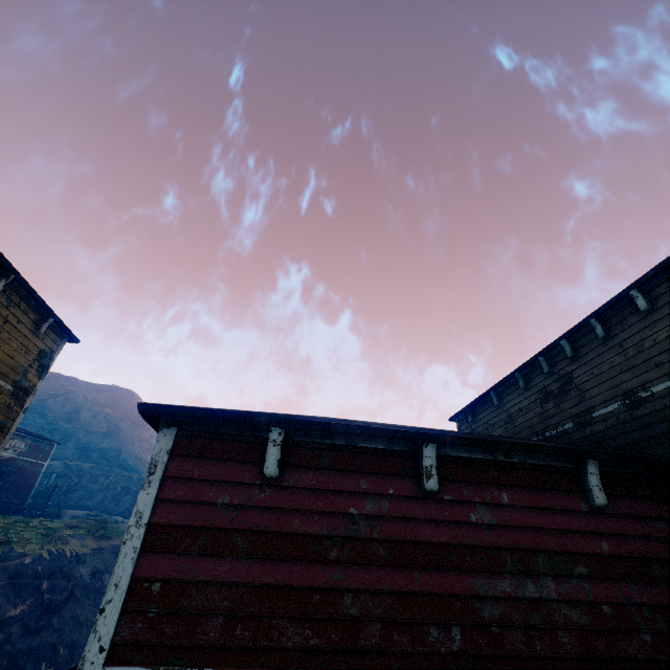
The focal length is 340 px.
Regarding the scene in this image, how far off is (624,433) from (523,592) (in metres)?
5.78

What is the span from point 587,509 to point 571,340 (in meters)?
6.24

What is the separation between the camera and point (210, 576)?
3072 millimetres

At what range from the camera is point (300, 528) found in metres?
3.39

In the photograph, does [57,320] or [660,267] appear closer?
[660,267]

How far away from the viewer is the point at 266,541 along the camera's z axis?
329cm

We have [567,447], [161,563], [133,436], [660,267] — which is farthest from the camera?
[133,436]

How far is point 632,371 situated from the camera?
7234mm

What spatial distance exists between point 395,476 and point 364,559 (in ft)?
2.89

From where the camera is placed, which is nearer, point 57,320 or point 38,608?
point 57,320

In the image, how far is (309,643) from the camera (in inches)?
116

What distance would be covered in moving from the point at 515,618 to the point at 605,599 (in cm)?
108

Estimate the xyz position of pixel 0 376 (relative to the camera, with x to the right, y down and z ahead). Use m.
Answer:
(-8.14, 1.01, 8.15)

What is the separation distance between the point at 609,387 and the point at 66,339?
14.8 metres

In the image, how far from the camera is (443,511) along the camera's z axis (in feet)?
12.2

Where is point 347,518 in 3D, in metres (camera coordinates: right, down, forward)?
(0.13, 1.93, 3.52)

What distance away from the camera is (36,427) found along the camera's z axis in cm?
5828

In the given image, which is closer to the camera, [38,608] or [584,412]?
[584,412]

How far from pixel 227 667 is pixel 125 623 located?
0.94 metres

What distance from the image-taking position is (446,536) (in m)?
3.58

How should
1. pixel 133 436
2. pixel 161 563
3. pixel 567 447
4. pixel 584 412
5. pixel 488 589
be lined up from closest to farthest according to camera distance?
pixel 161 563 < pixel 488 589 < pixel 567 447 < pixel 584 412 < pixel 133 436

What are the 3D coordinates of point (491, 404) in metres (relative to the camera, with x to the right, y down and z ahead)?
(5.64, 2.51, 12.08)

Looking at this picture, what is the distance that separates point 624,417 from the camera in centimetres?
728
